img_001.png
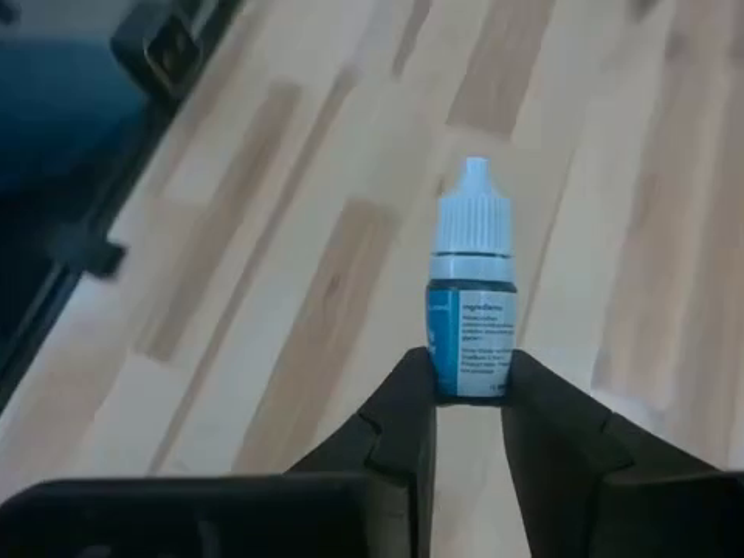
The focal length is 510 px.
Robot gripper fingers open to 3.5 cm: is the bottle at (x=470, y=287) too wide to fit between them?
Nope.
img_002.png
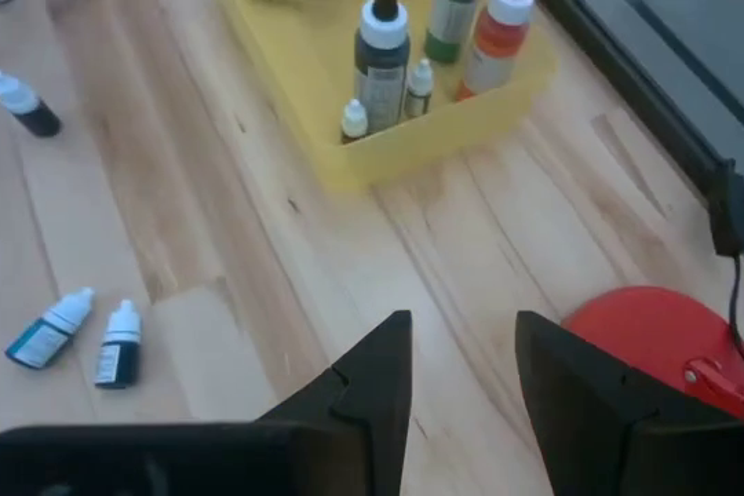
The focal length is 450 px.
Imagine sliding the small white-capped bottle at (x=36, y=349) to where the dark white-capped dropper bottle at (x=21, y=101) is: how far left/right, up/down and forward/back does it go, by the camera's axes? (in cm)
4.4 cm to the left, then 14.5 cm up, then 4.0 cm forward.
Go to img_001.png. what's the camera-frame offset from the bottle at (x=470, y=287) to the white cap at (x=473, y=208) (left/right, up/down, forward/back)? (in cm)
0.1 cm to the right, then 1.6 cm up, then 0.4 cm forward.
